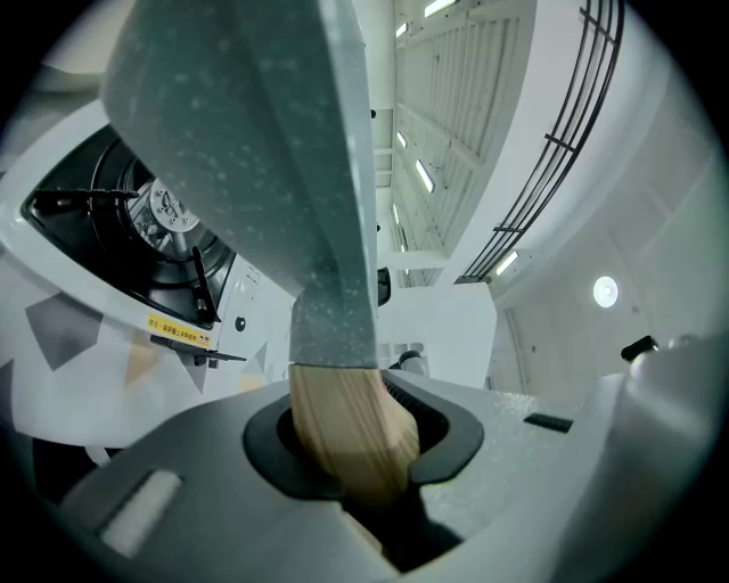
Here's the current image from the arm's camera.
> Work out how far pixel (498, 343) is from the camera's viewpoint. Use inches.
174.9 inches
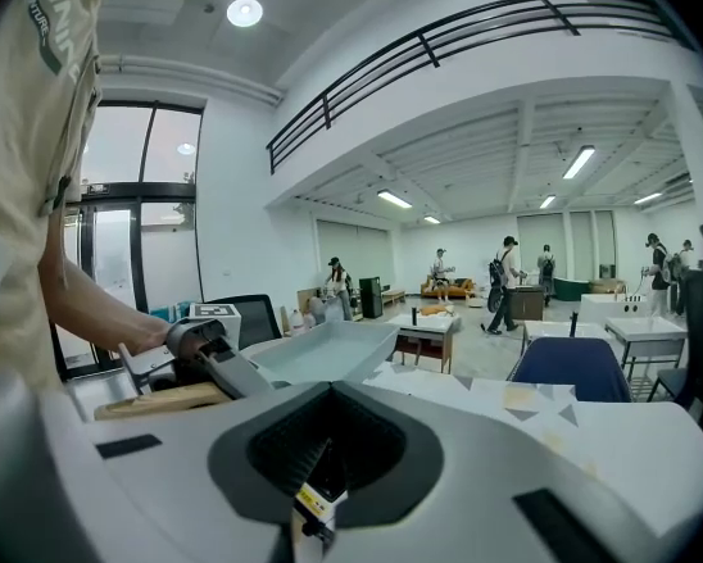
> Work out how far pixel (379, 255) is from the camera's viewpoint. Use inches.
230.0 inches
